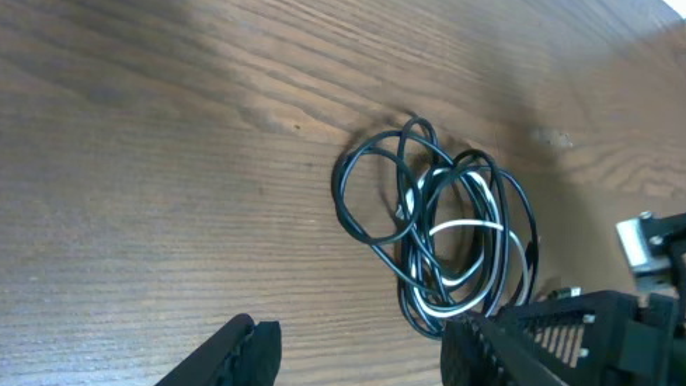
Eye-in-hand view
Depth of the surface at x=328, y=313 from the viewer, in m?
0.29
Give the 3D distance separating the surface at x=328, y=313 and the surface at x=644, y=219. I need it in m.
0.21
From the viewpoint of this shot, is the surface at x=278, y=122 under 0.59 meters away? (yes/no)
yes
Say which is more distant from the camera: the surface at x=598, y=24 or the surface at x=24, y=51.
surface at x=598, y=24
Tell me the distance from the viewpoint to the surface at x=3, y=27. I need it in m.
0.21
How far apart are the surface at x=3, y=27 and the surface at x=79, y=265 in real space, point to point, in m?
0.11
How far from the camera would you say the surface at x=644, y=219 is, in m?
0.28
